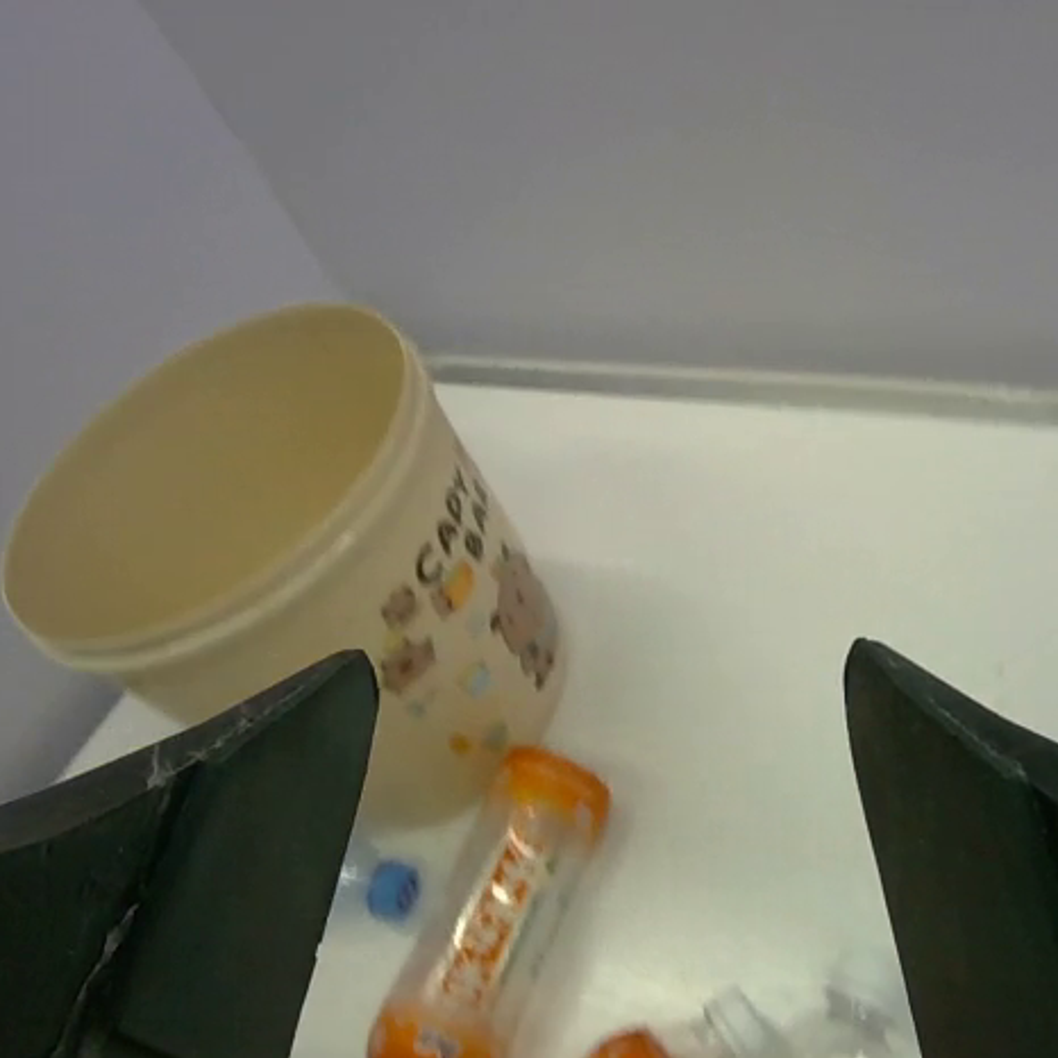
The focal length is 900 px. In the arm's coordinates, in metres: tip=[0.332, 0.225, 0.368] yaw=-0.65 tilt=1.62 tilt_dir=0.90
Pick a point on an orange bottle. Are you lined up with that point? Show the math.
Orange bottle: at (446, 1022)
Spot straight below the gripper: below the picture
Error right in the picture ≈ -0.189 m
Error up in the picture ≈ 0.035 m
Picture right, in the arm's axes = (cos(yaw), sin(yaw)) = (cos(-0.65), sin(-0.65)) = (0.796, -0.605)
Picture up, in the arm's axes = (-sin(yaw), cos(yaw)) = (0.605, 0.796)
Move = error right · picture right + error up · picture up = -0.189 · (0.796, -0.605) + 0.035 · (0.605, 0.796) = (-0.129, 0.142) m
New position = tip + move = (0.332, 0.225) + (-0.129, 0.142) = (0.203, 0.367) m
Length of the move = √((-0.129)² + 0.142²) = 0.192 m
Lined up (within 0.02 m)? 0.192 ≥ 0.02, so no
